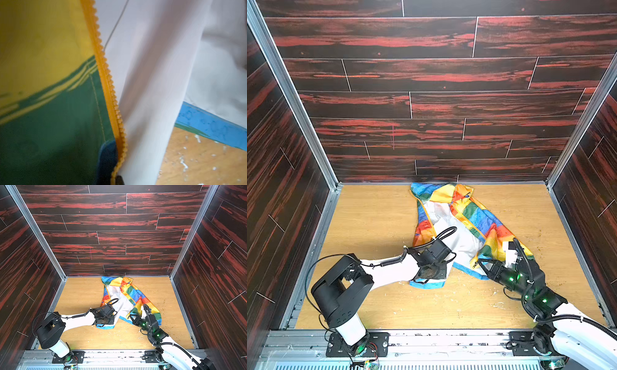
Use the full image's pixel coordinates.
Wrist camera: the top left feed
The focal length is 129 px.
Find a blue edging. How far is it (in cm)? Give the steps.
Location: (220, 128)
Edge pixels: (232, 146), (240, 126)
Span in pixels = √((240 − 232)² + (146 − 126)²) = 22 px
True span ≈ 2.3 cm
Depth = focal length × true span / span in pixels = 129 × 2.3 / 22 = 13.5 cm
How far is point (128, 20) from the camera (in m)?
0.08
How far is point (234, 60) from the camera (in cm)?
11.6
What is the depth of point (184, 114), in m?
0.12
